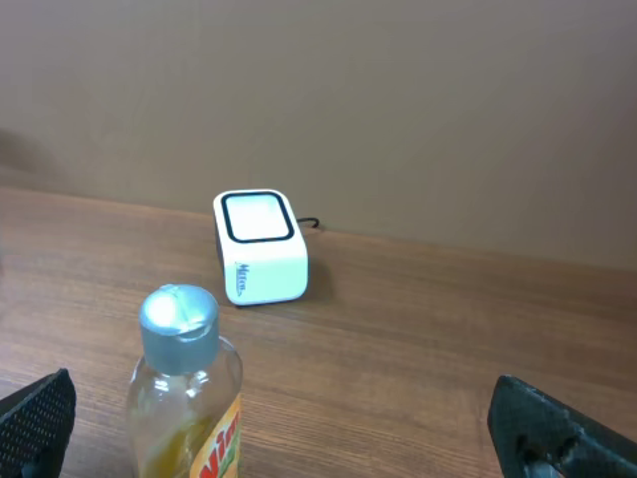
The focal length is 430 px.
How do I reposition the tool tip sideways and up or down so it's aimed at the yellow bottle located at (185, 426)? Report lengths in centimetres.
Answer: 4.0 centimetres to the left / 7.3 centimetres down
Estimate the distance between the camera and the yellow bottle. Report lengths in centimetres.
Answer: 17.7 centimetres
